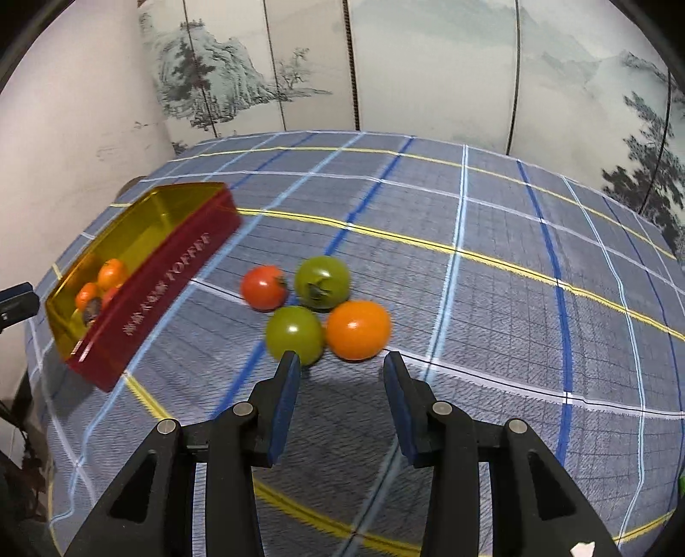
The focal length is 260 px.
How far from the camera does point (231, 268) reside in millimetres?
224

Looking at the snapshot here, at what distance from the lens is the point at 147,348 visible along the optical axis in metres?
0.17

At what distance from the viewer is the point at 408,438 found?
0.06 metres

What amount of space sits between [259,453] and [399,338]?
0.392 ft

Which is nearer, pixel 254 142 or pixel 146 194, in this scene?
pixel 146 194

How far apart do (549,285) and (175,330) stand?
319 mm

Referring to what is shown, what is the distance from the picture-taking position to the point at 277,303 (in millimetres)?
180

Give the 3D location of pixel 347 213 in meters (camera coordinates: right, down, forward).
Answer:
(0.007, -0.080, 0.262)

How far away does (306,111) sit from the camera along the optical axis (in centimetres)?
88.0

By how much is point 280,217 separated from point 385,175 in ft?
0.49

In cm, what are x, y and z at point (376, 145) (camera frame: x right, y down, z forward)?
(6.4, -25.2, 40.3)

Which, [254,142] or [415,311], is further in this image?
[254,142]

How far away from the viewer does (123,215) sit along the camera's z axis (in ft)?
0.84

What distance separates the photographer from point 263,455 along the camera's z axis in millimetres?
62

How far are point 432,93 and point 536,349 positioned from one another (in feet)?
2.52

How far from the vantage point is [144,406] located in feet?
0.45

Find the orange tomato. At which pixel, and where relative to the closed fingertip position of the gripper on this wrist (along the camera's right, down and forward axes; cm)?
(358, 329), offset (0.9, -1.6, 0.9)

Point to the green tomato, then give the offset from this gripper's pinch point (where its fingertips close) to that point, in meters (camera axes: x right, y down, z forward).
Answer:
[294, 334], offset (-0.025, -0.013, 0.009)

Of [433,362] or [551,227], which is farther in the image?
[551,227]

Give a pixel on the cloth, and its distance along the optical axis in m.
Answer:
(239, 325), 0.181 m
